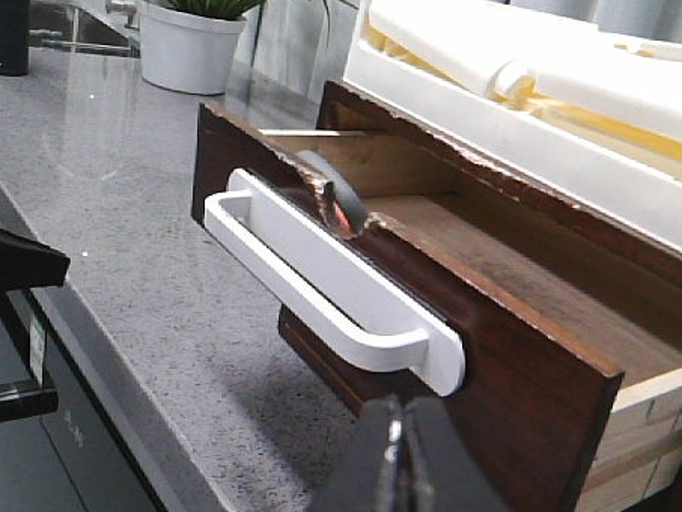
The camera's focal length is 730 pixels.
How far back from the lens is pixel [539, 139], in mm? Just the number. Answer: 372
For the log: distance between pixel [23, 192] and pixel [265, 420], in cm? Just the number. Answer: 41.0
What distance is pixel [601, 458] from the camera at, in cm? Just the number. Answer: 26.1
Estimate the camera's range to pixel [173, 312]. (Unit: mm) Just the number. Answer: 603
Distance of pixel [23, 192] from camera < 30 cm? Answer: no
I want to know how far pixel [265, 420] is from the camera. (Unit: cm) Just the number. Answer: 49.5
